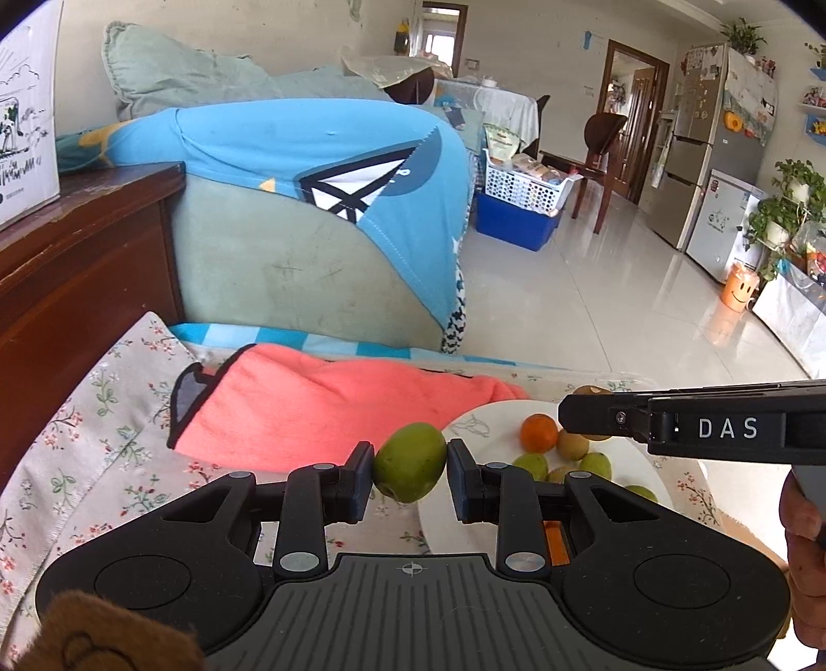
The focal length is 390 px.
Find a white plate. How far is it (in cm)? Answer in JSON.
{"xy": [489, 429], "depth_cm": 30.4}
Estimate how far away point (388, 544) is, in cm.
22.7
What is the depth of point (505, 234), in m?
1.726
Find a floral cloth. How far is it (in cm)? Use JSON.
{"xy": [101, 467], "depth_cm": 22.4}
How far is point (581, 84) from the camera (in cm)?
340.1
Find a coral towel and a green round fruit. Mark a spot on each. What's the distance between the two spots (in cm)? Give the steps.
Coral towel: pixel (279, 409), depth: about 27.6 cm
Green round fruit: pixel (408, 464), depth: about 13.5 cm
Difference in the image plane: about 9.9 cm
Depth difference = 27.6 - 13.5 = 14.1 cm
Distance = sqrt(difference in the image plane^2 + depth difference^2) = sqrt(9.9^2 + 14.1^2) = 17.2 cm
